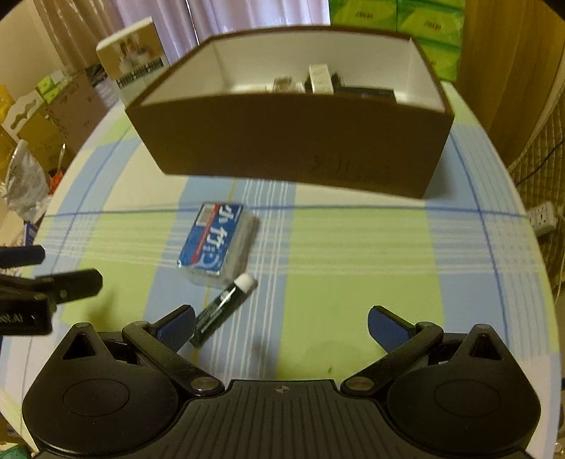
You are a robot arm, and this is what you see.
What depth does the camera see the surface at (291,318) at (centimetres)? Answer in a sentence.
The distance between the lens and the surface at (291,318) is 22.7 centimetres.

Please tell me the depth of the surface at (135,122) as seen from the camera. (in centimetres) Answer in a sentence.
The distance between the lens and the surface at (135,122) is 25.6 centimetres.

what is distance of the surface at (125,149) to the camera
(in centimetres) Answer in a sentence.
From the viewpoint of this photo, the surface at (125,149) is 40.3 centimetres away.

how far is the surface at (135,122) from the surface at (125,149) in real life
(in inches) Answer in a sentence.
A straight line from the surface at (125,149) to the surface at (135,122) would be 7.4 inches long.

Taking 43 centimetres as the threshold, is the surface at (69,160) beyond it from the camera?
yes

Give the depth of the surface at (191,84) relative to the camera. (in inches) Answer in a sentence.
Relative to the camera, the surface at (191,84) sits at a depth of 13.6 inches.

